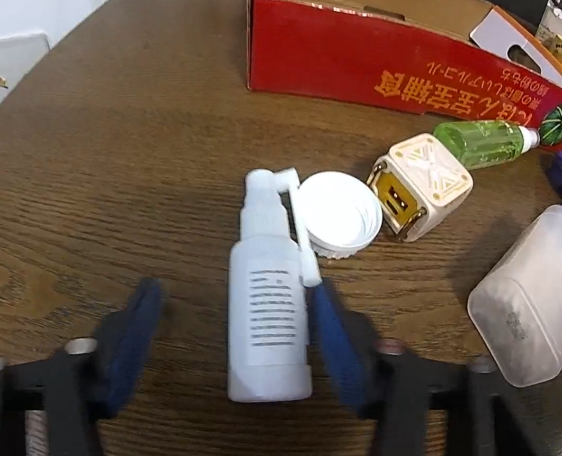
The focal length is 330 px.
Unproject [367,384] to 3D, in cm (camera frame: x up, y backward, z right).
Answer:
(-3.8, -7.0, 2.2)

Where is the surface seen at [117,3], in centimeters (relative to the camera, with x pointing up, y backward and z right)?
(27.0, -28.8, -19.0)

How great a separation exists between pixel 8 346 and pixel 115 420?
6.1 cm

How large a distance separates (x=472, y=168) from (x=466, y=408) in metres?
0.170

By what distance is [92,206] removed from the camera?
146 mm

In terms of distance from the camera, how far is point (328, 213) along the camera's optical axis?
142 millimetres

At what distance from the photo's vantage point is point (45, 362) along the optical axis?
60 mm

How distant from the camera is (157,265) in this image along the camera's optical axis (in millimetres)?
136

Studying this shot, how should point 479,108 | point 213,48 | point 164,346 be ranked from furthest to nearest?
point 213,48
point 479,108
point 164,346

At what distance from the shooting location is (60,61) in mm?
214

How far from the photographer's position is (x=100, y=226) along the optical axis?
0.140 metres

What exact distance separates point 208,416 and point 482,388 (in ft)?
0.307

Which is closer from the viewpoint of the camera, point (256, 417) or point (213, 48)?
point (256, 417)

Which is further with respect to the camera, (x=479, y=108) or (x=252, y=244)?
(x=479, y=108)

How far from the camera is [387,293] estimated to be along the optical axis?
144 millimetres

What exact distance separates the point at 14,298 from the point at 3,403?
0.305ft

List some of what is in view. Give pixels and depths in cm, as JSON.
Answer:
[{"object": "white spray bottle", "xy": [269, 318], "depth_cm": 10.5}, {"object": "brown table", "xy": [110, 159], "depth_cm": 16.3}]

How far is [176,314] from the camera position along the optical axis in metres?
0.126
